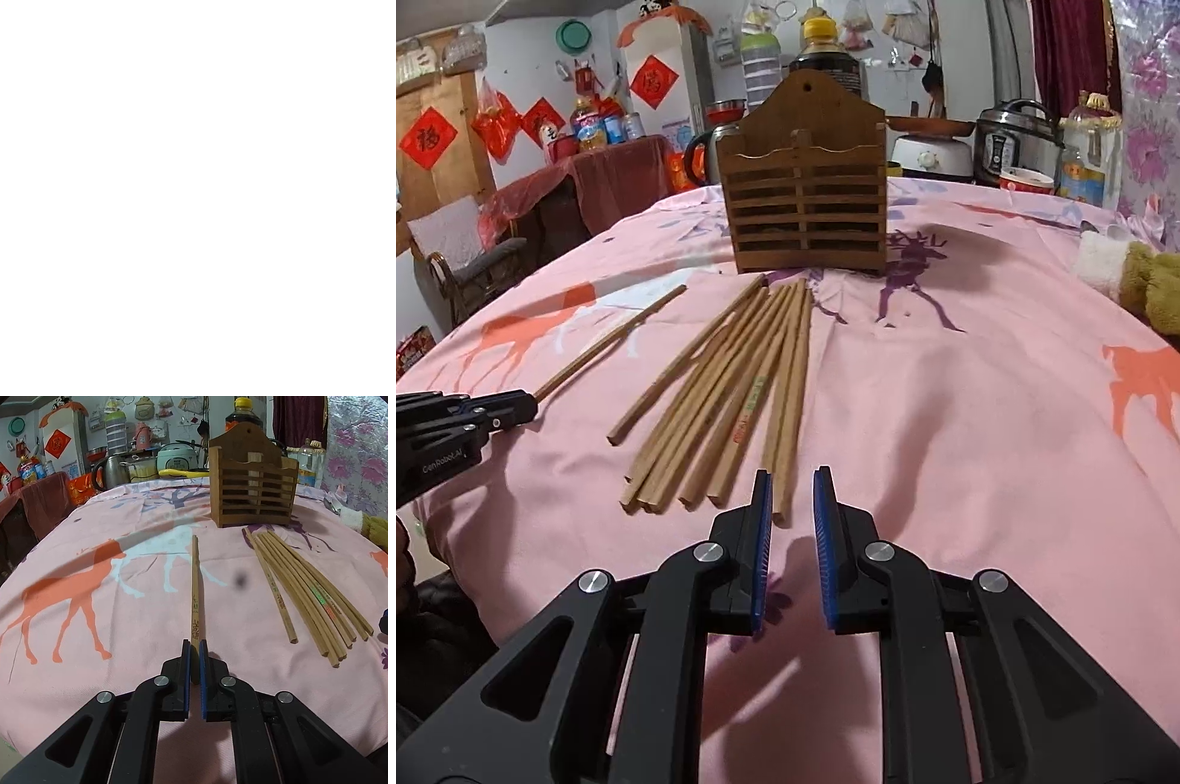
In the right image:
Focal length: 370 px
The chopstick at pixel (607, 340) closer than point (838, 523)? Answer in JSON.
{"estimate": false}
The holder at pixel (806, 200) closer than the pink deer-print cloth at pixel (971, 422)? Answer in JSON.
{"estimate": false}
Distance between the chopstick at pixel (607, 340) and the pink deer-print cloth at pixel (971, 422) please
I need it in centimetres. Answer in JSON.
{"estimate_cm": 26.6}
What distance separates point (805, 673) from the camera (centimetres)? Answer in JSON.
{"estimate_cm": 9.5}
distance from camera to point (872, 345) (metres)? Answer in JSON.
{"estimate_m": 0.229}
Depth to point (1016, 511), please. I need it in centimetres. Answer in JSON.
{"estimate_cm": 12.8}
